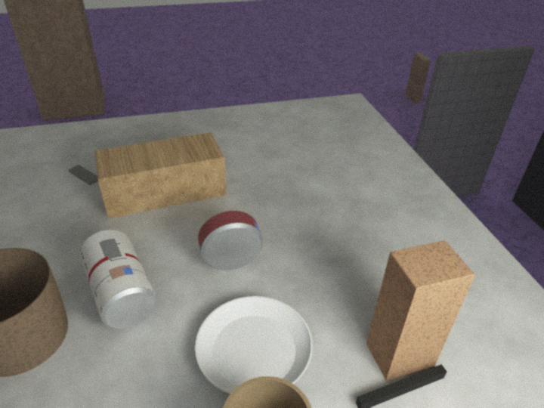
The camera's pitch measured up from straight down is 51 deg.
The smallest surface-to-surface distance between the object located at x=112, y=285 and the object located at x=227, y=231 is 7.4 centimeters.
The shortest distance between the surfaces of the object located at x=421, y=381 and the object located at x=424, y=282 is 0.6 centimeters.
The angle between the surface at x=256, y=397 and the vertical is 3 deg.
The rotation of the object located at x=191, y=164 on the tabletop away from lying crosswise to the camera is 20 deg.
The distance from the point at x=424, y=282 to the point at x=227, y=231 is 26.1 centimeters.
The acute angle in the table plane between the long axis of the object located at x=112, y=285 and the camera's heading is 31 deg.
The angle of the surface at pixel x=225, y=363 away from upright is 90 deg.
